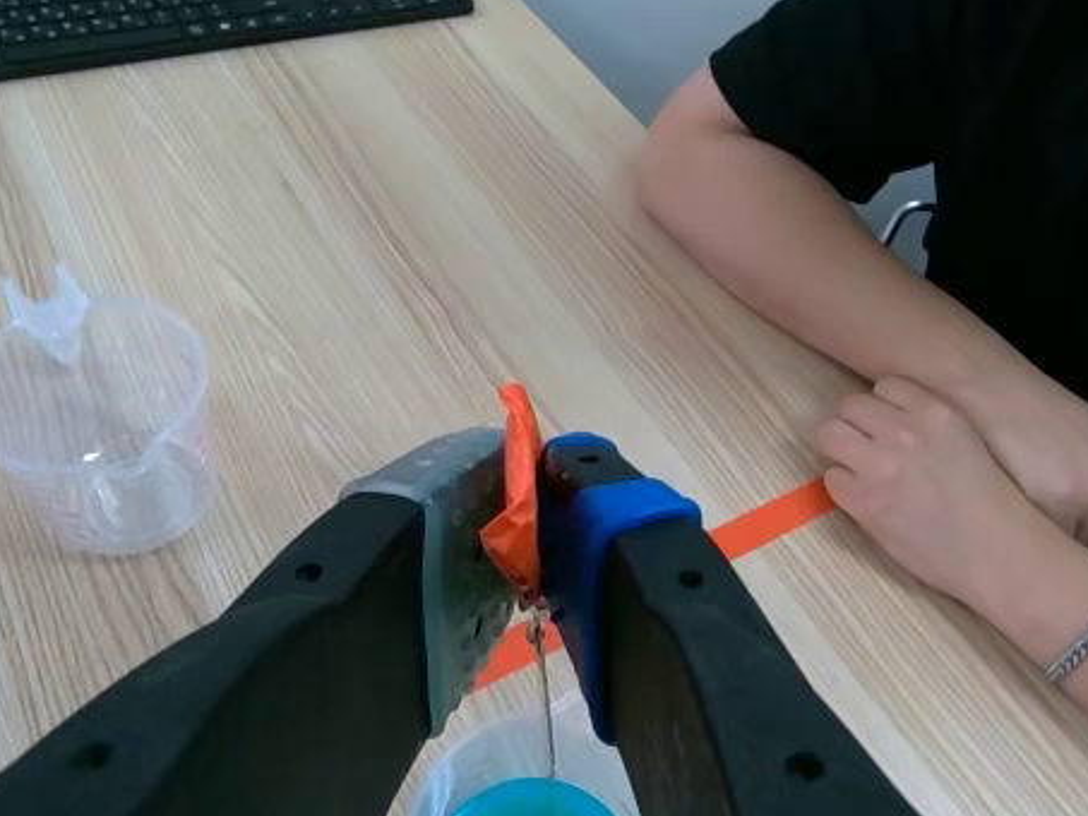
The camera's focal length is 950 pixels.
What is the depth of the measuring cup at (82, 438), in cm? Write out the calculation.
Real size ≈ 10.2 cm
Edge pixels: (49, 527), (136, 301)
Size in the image = √((136 - 49)² + (527 - 301)²) = 242 px
Distance from the camera = focal length · real size / size in the image = 950 · 10.2 / 242 = 40.0 cm
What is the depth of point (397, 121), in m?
0.649
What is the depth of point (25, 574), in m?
0.413
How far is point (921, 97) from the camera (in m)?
0.511
